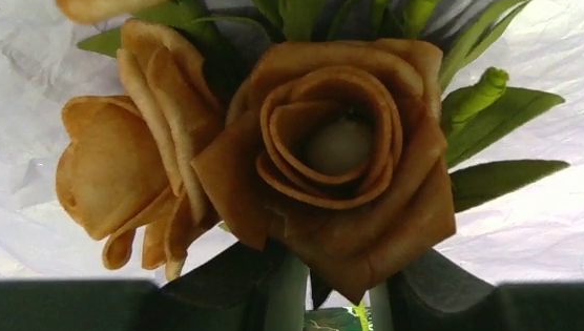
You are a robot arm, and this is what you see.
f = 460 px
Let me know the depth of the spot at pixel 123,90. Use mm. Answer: 113 mm
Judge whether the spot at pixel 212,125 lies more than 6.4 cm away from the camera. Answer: yep
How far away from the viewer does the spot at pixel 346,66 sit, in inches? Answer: 3.2 in
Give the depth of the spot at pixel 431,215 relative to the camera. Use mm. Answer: 77 mm
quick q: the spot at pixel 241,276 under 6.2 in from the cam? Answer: yep
